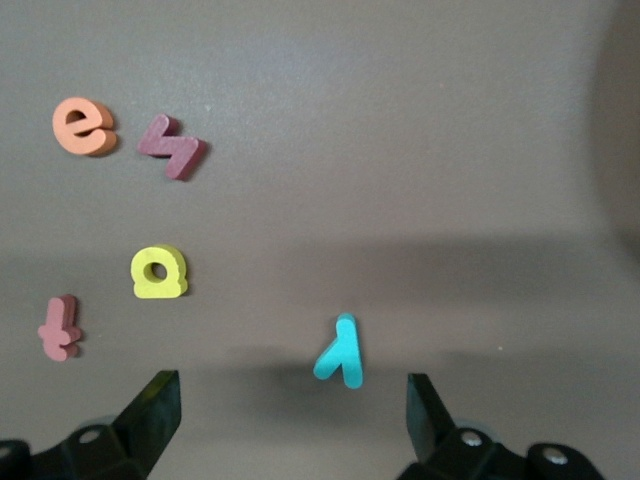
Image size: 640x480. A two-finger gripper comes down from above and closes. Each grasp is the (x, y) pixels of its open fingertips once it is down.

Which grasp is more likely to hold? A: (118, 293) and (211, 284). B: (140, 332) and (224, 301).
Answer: A

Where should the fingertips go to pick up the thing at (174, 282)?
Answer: [[116, 271], [206, 269]]

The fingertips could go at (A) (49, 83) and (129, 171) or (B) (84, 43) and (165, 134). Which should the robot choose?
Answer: A

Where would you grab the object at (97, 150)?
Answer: [[84, 177], [93, 76]]

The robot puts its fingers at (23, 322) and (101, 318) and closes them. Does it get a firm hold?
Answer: Yes

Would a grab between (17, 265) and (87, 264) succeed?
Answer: No

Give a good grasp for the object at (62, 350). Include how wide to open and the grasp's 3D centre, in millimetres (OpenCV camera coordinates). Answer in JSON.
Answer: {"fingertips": [[29, 325], [97, 323]], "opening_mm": 39, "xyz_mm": [-135, 43, 199]}

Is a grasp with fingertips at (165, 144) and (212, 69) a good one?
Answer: No

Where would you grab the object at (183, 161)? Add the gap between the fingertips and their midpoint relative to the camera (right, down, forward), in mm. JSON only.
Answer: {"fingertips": [[134, 116], [214, 178]], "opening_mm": 47, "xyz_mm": [-69, -44, 179]}

